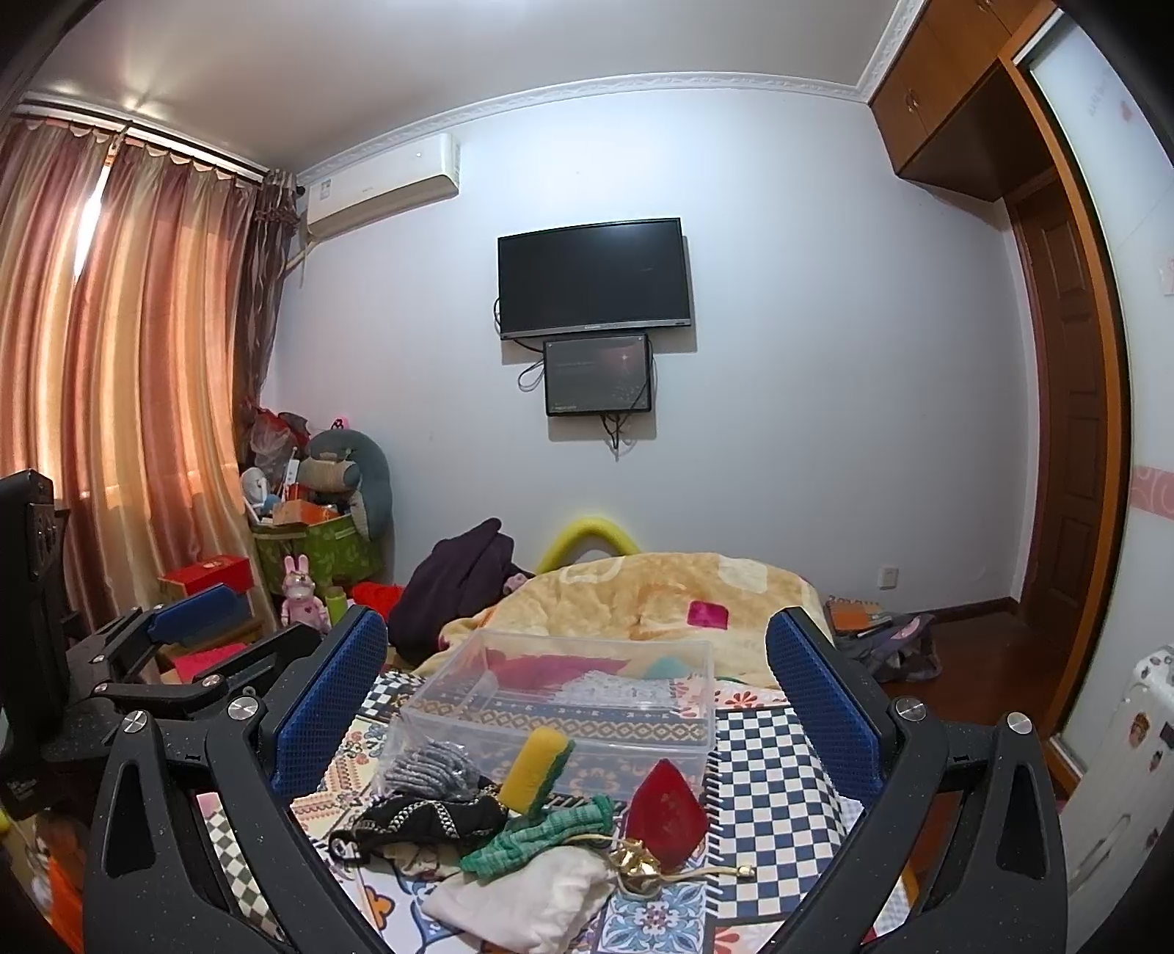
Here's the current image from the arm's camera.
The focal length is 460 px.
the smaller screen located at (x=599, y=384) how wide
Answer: It's about 40.1 cm across.
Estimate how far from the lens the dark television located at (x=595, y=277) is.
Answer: Estimated at 157.1 cm.
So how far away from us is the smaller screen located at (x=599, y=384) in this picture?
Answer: I'd say 162.8 cm.
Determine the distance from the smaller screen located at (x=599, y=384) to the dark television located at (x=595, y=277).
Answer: Looks like 41.1 cm.
